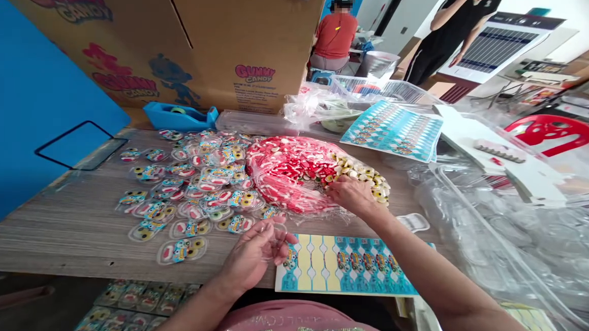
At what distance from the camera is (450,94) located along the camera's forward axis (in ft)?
7.80

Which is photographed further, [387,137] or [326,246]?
[387,137]

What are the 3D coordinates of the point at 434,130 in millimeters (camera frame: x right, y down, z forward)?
(439, -146, 527)

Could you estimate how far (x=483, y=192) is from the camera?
463mm

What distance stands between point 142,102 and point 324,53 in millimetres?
1890

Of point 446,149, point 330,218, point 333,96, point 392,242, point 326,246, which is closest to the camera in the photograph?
point 392,242

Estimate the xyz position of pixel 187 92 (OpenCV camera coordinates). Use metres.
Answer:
(-0.340, -0.309, 0.485)

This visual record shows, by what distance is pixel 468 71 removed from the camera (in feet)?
6.67

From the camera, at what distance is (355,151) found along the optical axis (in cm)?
58.7

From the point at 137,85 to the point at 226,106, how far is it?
26.9cm

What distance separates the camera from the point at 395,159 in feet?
1.77

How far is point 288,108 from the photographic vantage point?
0.45m

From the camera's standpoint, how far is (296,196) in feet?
1.21

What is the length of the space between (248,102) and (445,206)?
2.227 ft

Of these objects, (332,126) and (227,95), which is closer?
(227,95)

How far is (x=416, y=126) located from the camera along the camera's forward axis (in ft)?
1.73

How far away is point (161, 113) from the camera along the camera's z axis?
0.46m

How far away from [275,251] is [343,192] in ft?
0.66

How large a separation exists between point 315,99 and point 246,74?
0.23 m

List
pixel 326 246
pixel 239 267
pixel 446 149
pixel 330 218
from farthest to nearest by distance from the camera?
1. pixel 446 149
2. pixel 330 218
3. pixel 326 246
4. pixel 239 267

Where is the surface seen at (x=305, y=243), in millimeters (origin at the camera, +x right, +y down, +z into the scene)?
(23, 215, 338)

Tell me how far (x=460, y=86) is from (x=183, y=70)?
3.35m

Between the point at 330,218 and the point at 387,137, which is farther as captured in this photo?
the point at 387,137
